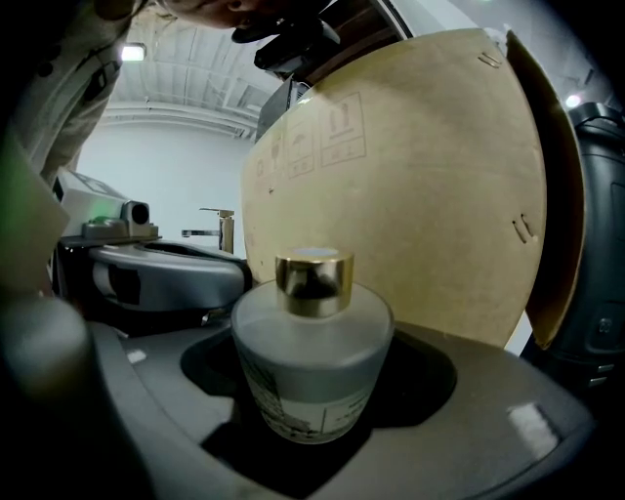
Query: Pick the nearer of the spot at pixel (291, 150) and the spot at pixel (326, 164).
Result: the spot at pixel (326, 164)
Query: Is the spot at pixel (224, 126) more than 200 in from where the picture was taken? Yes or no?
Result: no
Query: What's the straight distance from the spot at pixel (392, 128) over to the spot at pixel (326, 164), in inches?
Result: 2.7 in
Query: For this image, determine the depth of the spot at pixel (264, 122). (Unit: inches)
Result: 34.0 in
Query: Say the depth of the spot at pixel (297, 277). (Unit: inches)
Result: 2.8 in
